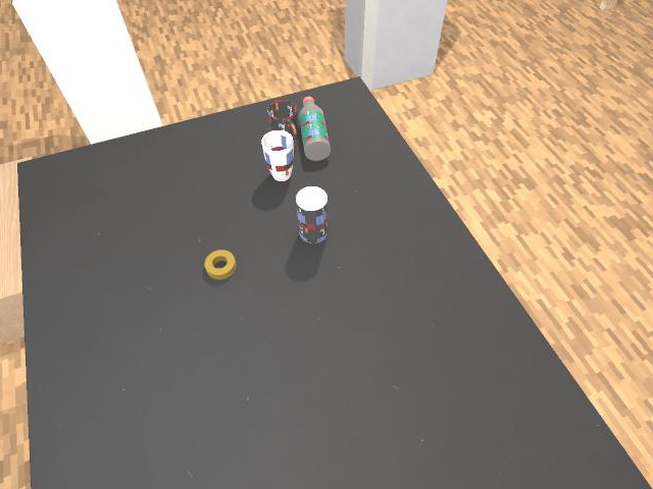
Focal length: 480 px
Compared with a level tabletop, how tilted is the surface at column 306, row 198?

0 deg

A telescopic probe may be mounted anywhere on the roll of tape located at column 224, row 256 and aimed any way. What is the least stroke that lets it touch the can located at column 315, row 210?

15.2 centimetres

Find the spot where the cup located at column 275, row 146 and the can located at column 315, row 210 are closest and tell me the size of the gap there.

12.6 centimetres

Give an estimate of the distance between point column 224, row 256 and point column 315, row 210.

22.4 centimetres

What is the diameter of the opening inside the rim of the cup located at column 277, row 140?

6.6 centimetres

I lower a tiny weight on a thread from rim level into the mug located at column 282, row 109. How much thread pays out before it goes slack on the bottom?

7.5 centimetres

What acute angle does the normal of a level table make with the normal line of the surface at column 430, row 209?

0 deg

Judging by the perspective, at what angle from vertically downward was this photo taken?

35 deg

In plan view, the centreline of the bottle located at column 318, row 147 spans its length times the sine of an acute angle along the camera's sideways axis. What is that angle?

7 deg

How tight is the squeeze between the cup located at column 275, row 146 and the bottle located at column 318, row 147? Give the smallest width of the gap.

4.1 centimetres

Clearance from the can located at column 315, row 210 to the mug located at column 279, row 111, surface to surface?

23.5 centimetres

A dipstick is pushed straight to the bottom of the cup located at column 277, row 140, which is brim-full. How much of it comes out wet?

10.9 centimetres

